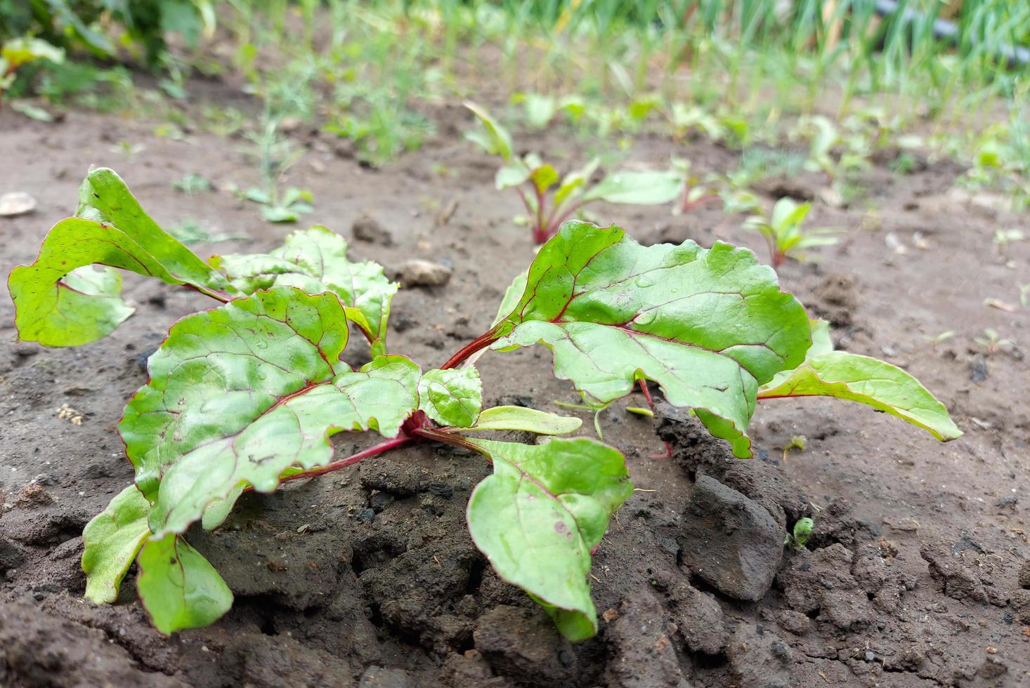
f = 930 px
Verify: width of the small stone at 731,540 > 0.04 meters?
No
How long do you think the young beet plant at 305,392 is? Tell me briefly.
Around 0.187 meters long.
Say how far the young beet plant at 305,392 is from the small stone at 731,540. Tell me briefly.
Best guess: 0.099 meters.
